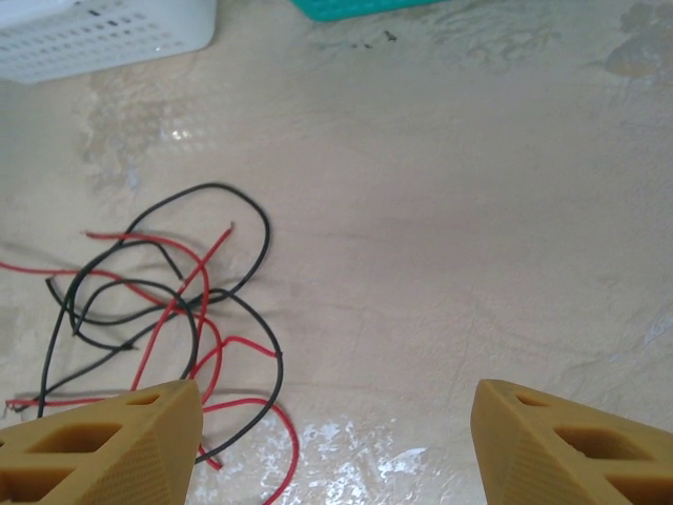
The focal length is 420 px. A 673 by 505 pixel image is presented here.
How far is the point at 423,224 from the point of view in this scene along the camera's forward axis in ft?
0.816

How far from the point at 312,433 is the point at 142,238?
18.2 centimetres

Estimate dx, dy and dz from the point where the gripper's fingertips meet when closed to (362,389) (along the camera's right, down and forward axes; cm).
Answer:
(1.6, 4.7, 14.6)

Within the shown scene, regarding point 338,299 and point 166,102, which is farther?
point 166,102

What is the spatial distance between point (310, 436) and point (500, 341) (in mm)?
121

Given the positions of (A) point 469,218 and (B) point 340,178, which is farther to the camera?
(B) point 340,178

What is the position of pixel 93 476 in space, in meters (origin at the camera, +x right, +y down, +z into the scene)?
(-0.034, 0.032, 0.057)

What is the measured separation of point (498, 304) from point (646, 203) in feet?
0.306

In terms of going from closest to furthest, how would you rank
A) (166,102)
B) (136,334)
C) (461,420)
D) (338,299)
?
(461,420) → (338,299) → (136,334) → (166,102)

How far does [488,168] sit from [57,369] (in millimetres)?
329

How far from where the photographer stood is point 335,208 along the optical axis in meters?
0.266

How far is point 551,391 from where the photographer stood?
0.213 metres

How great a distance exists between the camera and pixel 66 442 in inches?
2.82

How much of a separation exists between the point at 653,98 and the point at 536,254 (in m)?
0.108

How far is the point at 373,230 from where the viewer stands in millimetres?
256

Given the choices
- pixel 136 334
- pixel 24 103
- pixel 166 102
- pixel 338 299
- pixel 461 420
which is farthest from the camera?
pixel 24 103

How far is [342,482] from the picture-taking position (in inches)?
9.16

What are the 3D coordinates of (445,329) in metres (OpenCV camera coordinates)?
(0.063, 0.045, 0.234)

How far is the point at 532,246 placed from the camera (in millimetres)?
230

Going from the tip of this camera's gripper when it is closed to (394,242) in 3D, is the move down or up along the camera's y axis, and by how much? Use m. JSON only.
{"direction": "up", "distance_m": 0.038}

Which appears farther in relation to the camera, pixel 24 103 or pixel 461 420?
pixel 24 103

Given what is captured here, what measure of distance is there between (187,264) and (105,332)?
0.080 metres

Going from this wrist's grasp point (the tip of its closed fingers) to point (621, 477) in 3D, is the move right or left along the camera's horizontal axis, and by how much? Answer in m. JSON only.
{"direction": "right", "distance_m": 0.040}

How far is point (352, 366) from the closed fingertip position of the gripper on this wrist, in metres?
0.154

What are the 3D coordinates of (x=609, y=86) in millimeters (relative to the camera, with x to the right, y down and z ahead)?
(158, -93, 235)

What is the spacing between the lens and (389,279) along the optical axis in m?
0.248

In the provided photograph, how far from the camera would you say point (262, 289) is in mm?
269
